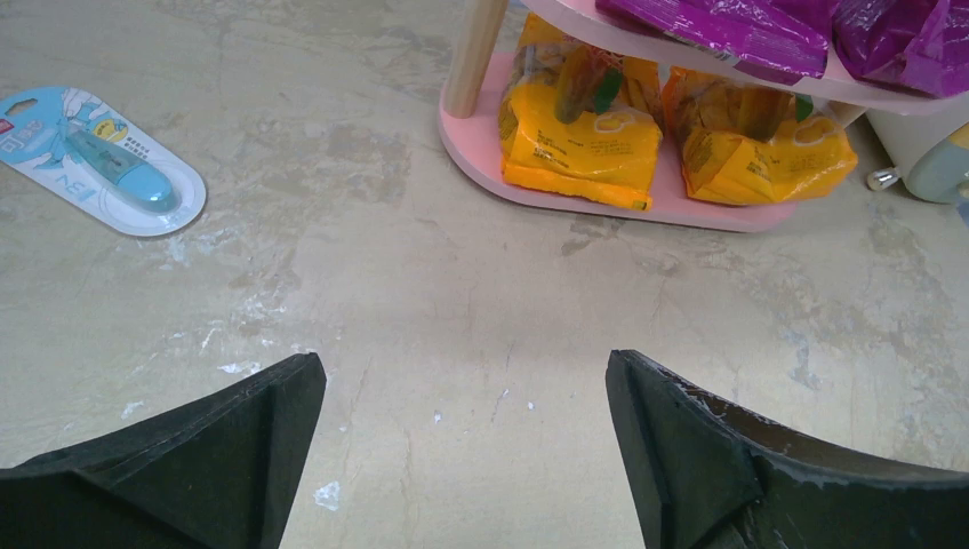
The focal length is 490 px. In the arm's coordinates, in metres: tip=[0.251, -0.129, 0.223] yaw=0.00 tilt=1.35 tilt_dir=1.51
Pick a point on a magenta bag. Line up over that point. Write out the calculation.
Magenta bag: pixel (903, 37)
Going straight down, the gripper lands at: (399, 467)
Error right in the picture ≈ 0.259 m
Error up in the picture ≈ 0.219 m
Picture right, in the arm's axes = (cos(yaw), sin(yaw)) = (cos(0.00), sin(0.00)) = (1.000, 0.000)
Picture up, in the arm's axes = (-sin(yaw), cos(yaw)) = (0.000, 1.000)
Move = error right · picture right + error up · picture up = 0.259 · (1.000, 0.000) + 0.219 · (0.000, 1.000) = (0.259, 0.219) m
Goal = tip + move = (0.251, -0.129) + (0.259, 0.219) = (0.510, 0.090) m
Distance to move = √(0.259² + 0.219²) = 0.339 m
Lined up to begin with (within 0.02 m)? 0.339 ≥ 0.02, so no
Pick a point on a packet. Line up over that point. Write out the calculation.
Packet: pixel (72, 143)
Going straight down, the gripper lands at: (399, 467)
Error right in the picture ≈ -0.254 m
Error up in the picture ≈ 0.206 m
Picture right, in the arm's axes = (cos(yaw), sin(yaw)) = (cos(0.00), sin(0.00)) = (1.000, 0.000)
Picture up, in the arm's axes = (-sin(yaw), cos(yaw)) = (0.000, 1.000)
Move = error right · picture right + error up · picture up = -0.254 · (1.000, 0.000) + 0.206 · (0.000, 1.000) = (-0.254, 0.206) m
Goal = tip + move = (0.251, -0.129) + (-0.254, 0.206) = (-0.003, 0.077) m
Distance to move = √((-0.254)² + 0.206²) = 0.327 m
Lined up to begin with (within 0.02 m)? 0.327 ≥ 0.02, so no
